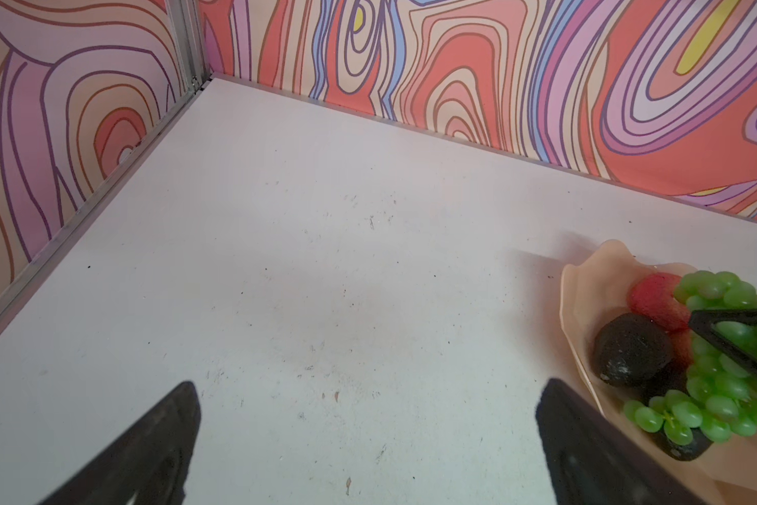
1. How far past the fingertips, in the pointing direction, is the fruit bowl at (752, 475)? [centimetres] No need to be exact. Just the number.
11
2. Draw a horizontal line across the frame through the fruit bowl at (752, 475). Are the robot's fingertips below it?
no
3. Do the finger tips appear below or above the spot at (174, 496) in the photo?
above
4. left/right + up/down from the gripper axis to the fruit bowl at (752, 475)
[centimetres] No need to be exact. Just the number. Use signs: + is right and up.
35, -25
